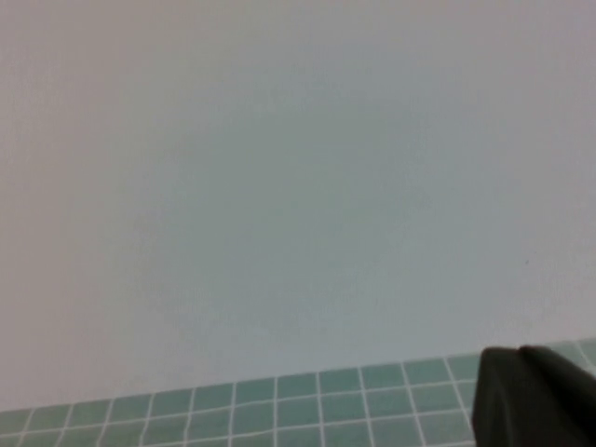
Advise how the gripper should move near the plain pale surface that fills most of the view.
Move slowly and avoid pressing or scraping against it.
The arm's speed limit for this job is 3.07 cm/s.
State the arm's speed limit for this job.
The arm's speed limit is 3.07 cm/s.
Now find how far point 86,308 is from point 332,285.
~25.7 centimetres
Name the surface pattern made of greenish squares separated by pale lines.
a tiled surface
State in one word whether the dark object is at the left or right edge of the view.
Right
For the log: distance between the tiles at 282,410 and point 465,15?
Looks like 40.8 centimetres.
